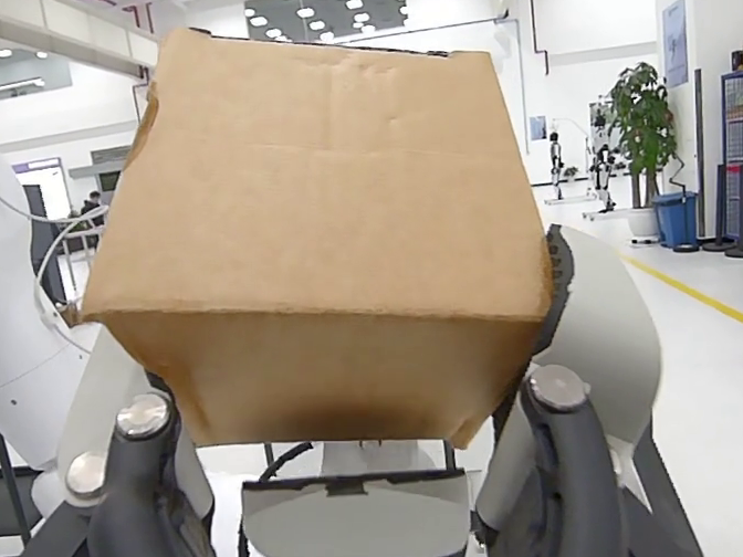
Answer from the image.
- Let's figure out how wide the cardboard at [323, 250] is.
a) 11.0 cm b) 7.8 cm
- b
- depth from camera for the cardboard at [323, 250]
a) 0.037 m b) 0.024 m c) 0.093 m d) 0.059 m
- c
